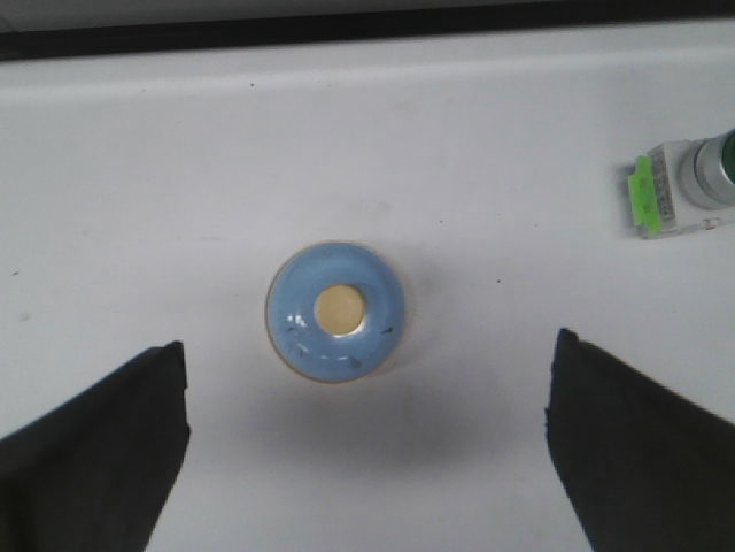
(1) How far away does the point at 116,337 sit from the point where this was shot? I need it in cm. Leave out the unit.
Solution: 25.2
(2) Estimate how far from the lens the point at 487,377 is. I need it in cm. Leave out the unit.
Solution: 26.7
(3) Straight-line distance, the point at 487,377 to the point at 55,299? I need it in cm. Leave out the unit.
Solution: 19.9
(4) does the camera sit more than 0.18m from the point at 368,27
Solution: Yes.
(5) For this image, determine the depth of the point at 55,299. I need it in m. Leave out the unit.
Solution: 0.252
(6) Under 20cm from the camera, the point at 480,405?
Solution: No.
